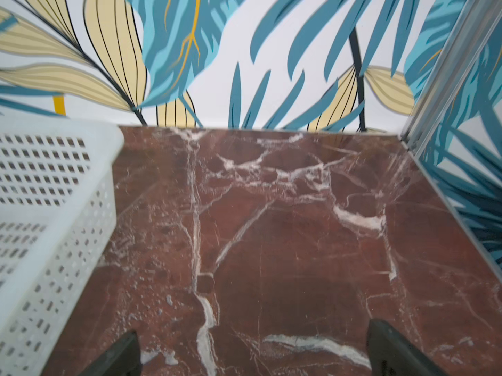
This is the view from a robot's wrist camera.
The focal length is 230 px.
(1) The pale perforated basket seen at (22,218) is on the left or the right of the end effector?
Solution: left
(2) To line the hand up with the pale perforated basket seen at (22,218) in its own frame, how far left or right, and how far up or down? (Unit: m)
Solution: left: 0.27 and down: 0.05
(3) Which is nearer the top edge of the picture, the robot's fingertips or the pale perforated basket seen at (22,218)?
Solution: the pale perforated basket seen at (22,218)
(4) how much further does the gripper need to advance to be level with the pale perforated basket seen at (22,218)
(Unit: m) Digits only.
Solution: 0.17
